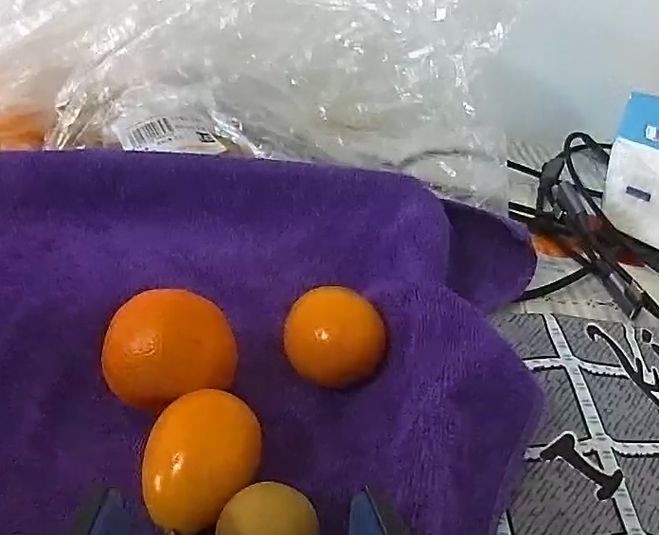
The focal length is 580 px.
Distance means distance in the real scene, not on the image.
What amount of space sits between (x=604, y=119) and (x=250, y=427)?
0.400 meters

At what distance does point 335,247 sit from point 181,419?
0.121 m

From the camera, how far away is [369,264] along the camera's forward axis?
24.1 centimetres

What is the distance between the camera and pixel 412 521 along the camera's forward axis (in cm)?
12.9

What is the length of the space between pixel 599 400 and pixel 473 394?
76mm

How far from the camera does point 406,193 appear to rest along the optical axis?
0.811 ft

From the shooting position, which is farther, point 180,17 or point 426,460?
point 180,17

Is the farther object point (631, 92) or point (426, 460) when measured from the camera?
point (631, 92)

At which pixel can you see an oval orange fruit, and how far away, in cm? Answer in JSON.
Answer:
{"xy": [201, 457], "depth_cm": 14.2}

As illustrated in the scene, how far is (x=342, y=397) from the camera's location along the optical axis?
0.633ft

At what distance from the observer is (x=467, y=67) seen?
0.323 m

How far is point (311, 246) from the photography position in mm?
253

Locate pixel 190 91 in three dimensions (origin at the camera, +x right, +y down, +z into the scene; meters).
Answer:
(-0.071, -0.096, 0.298)

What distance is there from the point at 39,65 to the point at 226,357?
0.275 m

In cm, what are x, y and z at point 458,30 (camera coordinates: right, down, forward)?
(7.6, -13.4, 30.7)

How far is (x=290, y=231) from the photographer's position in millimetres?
257

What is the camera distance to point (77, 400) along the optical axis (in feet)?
0.597

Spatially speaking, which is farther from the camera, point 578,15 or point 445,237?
point 578,15

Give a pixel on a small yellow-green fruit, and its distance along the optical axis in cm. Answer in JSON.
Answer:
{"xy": [268, 529], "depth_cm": 13.2}
